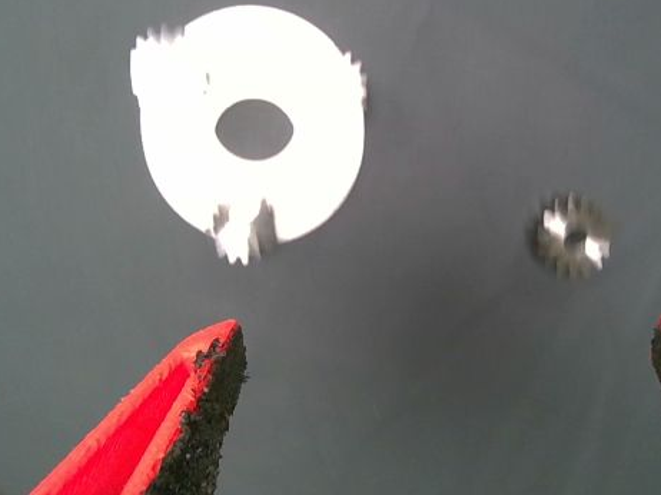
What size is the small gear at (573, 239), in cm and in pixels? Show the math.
Physical size ≈ 5.9 cm
Edges: (573, 193), (573, 276)
Size in pixels = 276 − 193 = 83 px
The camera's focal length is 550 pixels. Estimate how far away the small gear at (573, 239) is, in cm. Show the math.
Distance from the camera = focal length × physical size / size in pixels = 550 × 5.9 / 83 = 39.1 cm
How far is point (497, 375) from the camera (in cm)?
39.5
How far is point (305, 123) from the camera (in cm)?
35.0
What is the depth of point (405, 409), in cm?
38.8
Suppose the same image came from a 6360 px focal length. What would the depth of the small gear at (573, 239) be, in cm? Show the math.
Distance from the camera = focal length × physical size / size in pixels = 6360 × 5.9 / 83 = 452.1 cm
